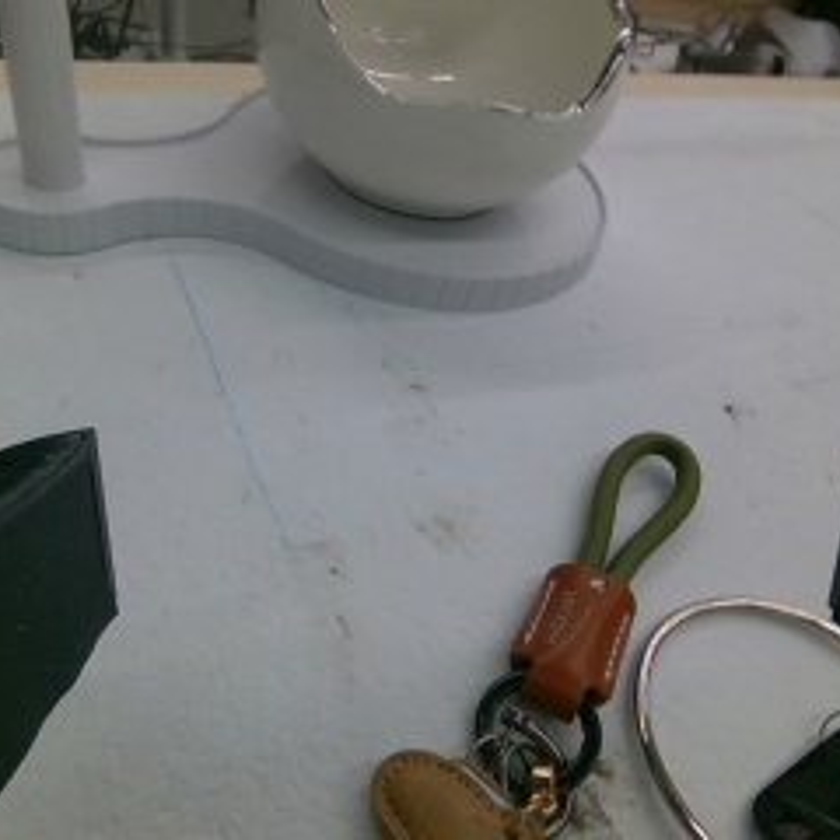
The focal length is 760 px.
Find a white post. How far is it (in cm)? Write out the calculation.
Location: (57, 131)
Edges: (10, 98), (76, 91)
Span in pixels = sqrt((76 - 10)^2 + (98 - 91)^2) = 66 px
Physical span ≈ 2.1 cm
Distance from the camera = focal length * physical span / span in pixels = 760 * 2.1 / 66 = 24.2 cm
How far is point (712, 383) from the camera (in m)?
0.280
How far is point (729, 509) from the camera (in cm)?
23.7
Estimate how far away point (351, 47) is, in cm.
31.0
